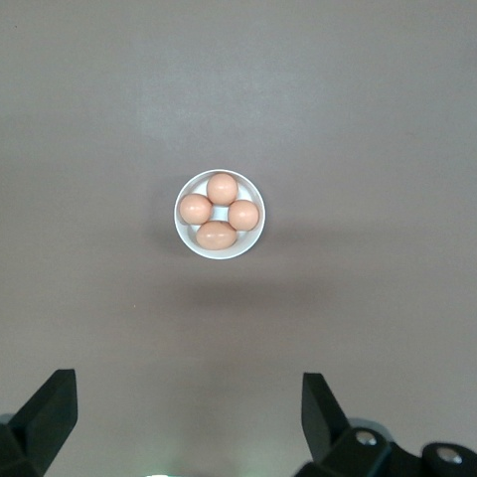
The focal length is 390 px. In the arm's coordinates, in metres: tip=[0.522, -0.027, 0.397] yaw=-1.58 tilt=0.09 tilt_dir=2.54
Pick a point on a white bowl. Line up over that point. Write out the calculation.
White bowl: pixel (197, 186)
Spot straight below the gripper: (220, 234)
Error right in the image ≈ -0.032 m
Error up in the image ≈ 0.063 m
Image right, in the arm's axes = (cos(yaw), sin(yaw)) = (cos(-1.58), sin(-1.58)) = (-0.009, -1.000)
Image up, in the arm's axes = (-sin(yaw), cos(yaw)) = (1.000, -0.009)
Move = error right · image right + error up · image up = -0.032 · (-0.009, -1.000) + 0.063 · (1.000, -0.009) = (0.063, 0.031) m
Target = tip + move = (0.522, -0.027) + (0.063, 0.031) = (0.585, 0.004) m
Distance to move = √(0.063² + 0.031²) = 0.070 m
Already lined up (within 0.02 m)? 0.070 ≥ 0.02, so no
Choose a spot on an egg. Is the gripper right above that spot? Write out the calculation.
Egg: pixel (214, 236)
Spot straight below the gripper: (220, 234)
Error right in the image ≈ -0.008 m
Error up in the image ≈ -0.002 m
Image right, in the arm's axes = (cos(yaw), sin(yaw)) = (cos(-1.58), sin(-1.58)) = (-0.009, -1.000)
Image up, in the arm's axes = (-sin(yaw), cos(yaw)) = (1.000, -0.009)
Move = error right · image right + error up · image up = -0.008 · (-0.009, -1.000) + (-0.002) · (1.000, -0.009) = (-0.002, 0.008) m
Target = tip + move = (0.522, -0.027) + (-0.002, 0.008) = (0.520, -0.019) m
Distance to move = √((-0.002)² + 0.008²) = 0.008 m
Lined up (within 0.02 m)? 0.008 < 0.02, so yes
